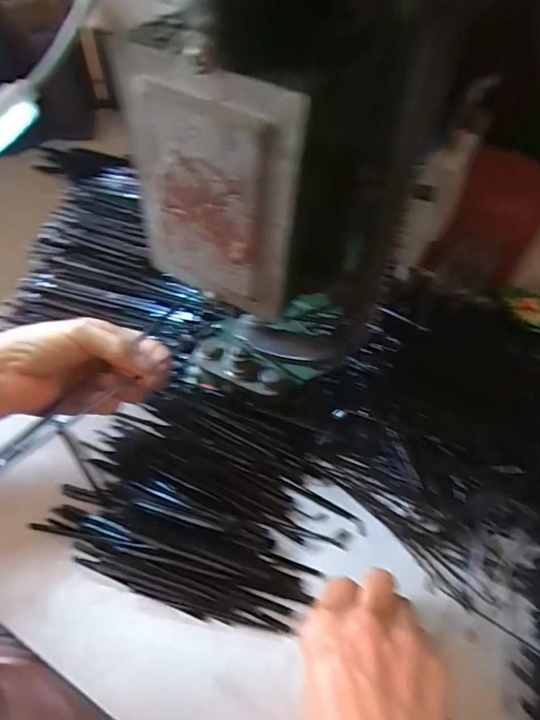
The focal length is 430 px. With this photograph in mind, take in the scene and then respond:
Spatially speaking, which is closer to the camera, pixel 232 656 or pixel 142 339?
pixel 232 656

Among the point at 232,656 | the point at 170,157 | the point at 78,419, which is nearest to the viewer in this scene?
the point at 170,157

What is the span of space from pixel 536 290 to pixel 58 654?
52.5cm

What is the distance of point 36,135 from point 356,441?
67.5 cm

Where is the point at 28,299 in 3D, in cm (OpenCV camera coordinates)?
(-24.4, -6.1, 43.0)

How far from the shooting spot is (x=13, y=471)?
0.335 meters

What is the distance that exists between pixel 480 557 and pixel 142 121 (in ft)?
1.145

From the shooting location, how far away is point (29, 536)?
0.304 meters

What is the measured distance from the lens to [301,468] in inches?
13.61

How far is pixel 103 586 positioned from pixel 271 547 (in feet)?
0.381

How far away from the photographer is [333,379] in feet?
1.208

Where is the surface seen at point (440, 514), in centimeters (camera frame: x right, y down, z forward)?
(13.0, 11.8, 32.6)

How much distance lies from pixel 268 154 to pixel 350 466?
0.255m

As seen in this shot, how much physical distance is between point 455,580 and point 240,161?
1.004ft

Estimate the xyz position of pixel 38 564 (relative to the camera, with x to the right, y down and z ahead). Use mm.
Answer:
(-159, 141, 294)

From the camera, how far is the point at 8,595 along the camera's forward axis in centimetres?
28.2

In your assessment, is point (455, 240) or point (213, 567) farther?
point (455, 240)

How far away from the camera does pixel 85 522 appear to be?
0.308 meters

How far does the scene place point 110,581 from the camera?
0.288 metres

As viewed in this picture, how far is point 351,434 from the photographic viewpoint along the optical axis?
13.97 inches

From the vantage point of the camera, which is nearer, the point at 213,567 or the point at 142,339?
the point at 213,567

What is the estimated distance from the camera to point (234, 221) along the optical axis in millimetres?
199

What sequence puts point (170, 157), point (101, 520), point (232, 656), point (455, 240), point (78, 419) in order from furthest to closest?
point (455, 240), point (78, 419), point (101, 520), point (232, 656), point (170, 157)
